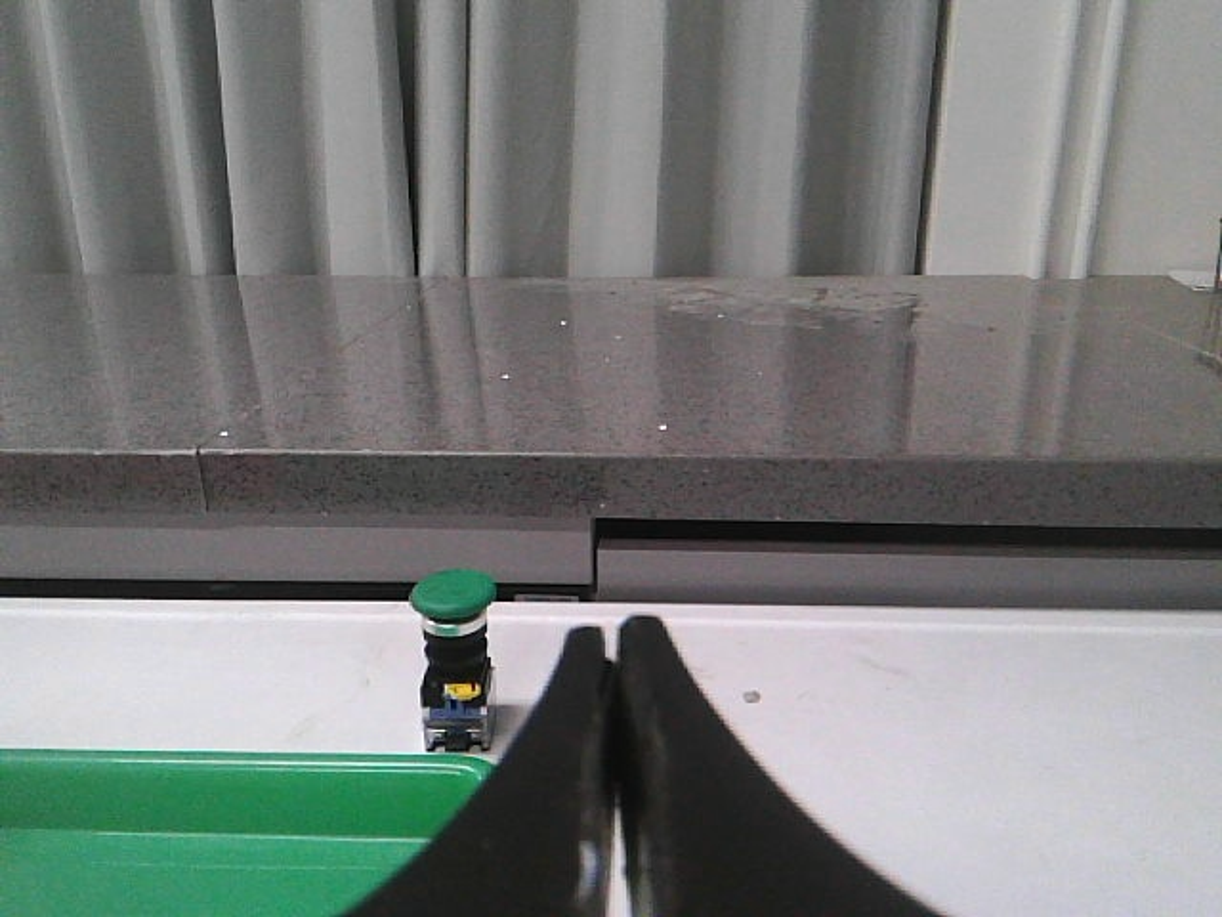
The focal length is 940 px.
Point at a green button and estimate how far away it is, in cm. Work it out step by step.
Pixel: (451, 593)
Opposite edges: (411, 595), (495, 595)
Span in pixels = 495 - 411 = 84 px
Actual span ≈ 3.8 cm
Depth = focal length * actual span / span in pixels = 940 * 3.8 / 84 = 42.5 cm
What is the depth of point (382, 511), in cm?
55.2
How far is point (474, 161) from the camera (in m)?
1.087
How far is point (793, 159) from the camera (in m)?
1.082
